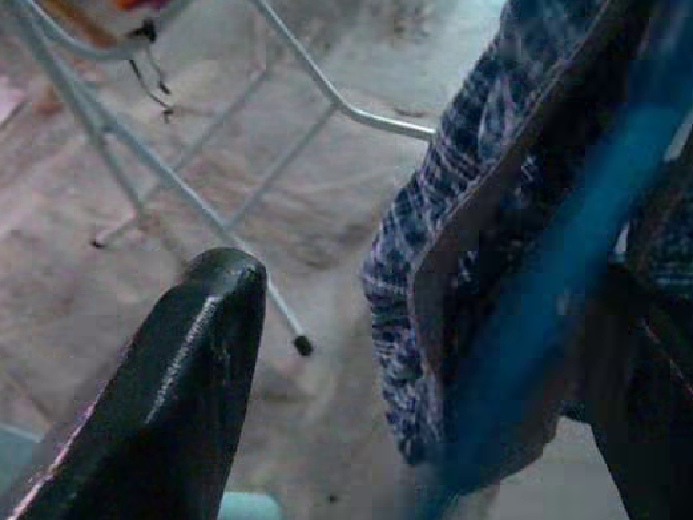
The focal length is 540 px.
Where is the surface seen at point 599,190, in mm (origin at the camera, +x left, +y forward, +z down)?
(-41, 84, -11)

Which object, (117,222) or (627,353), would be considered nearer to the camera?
(627,353)

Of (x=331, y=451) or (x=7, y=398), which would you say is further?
(x=7, y=398)

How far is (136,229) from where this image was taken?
1.198 meters

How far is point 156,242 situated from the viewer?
1.158 m

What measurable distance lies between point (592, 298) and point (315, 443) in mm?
810

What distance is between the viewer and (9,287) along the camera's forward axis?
1216 millimetres

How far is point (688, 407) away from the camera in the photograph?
6.2 centimetres

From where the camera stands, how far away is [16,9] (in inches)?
25.03

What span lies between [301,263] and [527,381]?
0.935m

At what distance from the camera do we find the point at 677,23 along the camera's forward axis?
7.4 cm

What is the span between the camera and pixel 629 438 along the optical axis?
75 millimetres

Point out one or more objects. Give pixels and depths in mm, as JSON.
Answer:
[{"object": "blue bar", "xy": [573, 263], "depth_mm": 85}]

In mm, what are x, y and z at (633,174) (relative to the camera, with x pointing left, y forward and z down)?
(-46, 83, -14)

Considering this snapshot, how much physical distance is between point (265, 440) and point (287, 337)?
0.575 ft

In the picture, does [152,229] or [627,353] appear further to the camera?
[152,229]

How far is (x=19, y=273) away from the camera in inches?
48.61

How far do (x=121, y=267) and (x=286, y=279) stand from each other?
0.388 m
